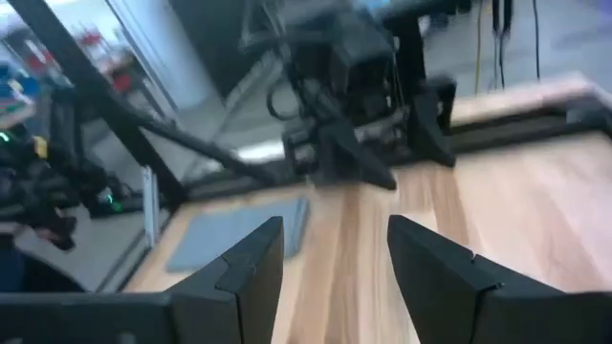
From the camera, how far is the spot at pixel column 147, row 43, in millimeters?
Approx. 3568mm
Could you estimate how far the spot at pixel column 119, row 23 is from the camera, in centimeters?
Approx. 344.3cm
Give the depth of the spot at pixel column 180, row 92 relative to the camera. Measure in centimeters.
Approx. 387.7cm
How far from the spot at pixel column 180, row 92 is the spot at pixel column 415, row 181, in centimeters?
Approx. 396.8cm
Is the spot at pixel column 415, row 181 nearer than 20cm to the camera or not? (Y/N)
N
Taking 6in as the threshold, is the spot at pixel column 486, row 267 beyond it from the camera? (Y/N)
N
